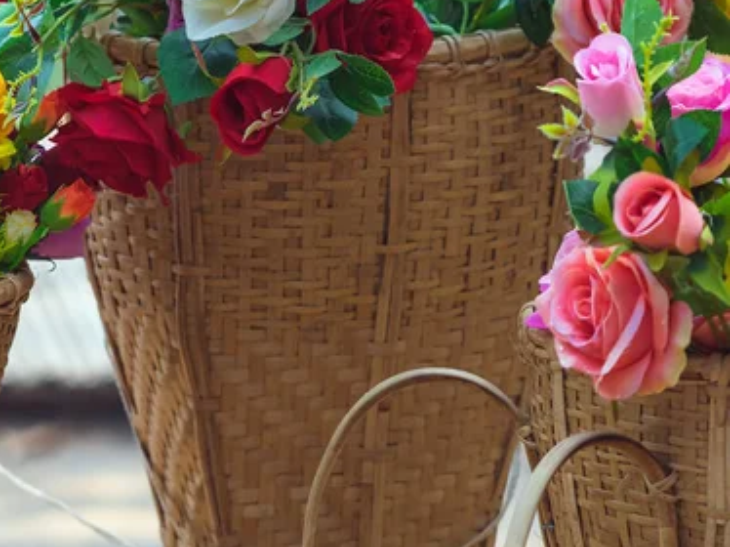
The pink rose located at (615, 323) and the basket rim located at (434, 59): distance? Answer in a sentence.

A string stretched from the pink rose located at (615, 323) to the basket rim located at (434, 59) would measure 1.3 ft.

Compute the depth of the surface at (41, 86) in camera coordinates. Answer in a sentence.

The z-distance from the camera to the surface at (41, 86) is 6.7 ft.

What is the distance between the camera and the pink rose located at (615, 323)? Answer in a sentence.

The picture puts the pink rose located at (615, 323) at a depth of 5.9 ft.

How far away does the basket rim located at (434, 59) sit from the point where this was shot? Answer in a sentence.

The distance between the lens and the basket rim located at (434, 59) is 7.0 ft.

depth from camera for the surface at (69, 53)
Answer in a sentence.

The z-distance from the camera to the surface at (69, 53) is 6.7 ft.

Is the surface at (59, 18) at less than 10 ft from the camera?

yes

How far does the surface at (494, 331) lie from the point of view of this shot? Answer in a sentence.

Seen from the camera, the surface at (494, 331) lies at a depth of 7.4 ft.

